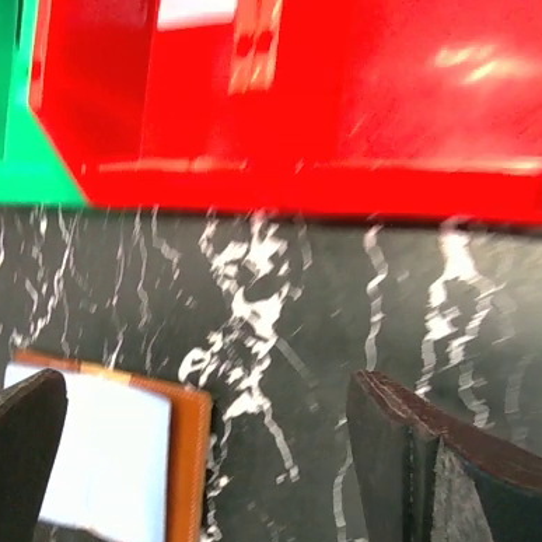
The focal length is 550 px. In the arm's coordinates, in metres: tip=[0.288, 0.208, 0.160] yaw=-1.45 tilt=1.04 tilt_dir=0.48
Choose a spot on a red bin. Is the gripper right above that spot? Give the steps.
Red bin: at (391, 97)
Going straight down, the gripper lands at: (354, 368)
Error right in the image ≈ 0.023 m
Error up in the image ≈ 0.128 m
Image right, in the arm's axes = (cos(yaw), sin(yaw)) = (cos(-1.45), sin(-1.45)) = (0.121, -0.993)
Image up, in the arm's axes = (-sin(yaw), cos(yaw)) = (0.993, 0.121)
Move = error right · image right + error up · image up = 0.023 · (0.121, -0.993) + 0.128 · (0.993, 0.121) = (0.130, -0.007) m
Target = tip + move = (0.288, 0.208) + (0.130, -0.007) = (0.418, 0.201) m
Distance to move = √(0.130² + (-0.007)²) = 0.130 m
Lined up (within 0.02 m)? 0.130 ≥ 0.02, so no
